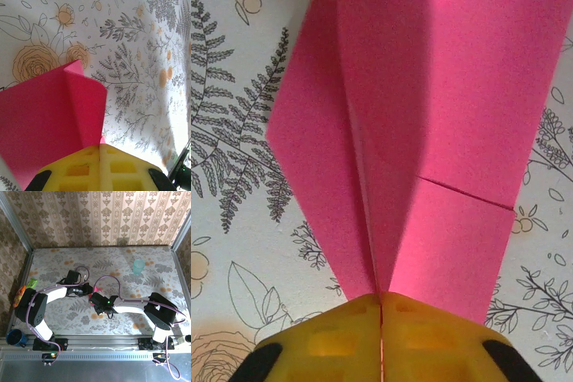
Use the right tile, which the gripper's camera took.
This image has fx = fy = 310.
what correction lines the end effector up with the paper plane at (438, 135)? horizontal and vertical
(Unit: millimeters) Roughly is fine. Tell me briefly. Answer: 21mm to the right and 43mm up in the tool frame.
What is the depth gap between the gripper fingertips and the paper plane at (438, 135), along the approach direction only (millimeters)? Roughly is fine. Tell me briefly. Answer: 39mm forward.
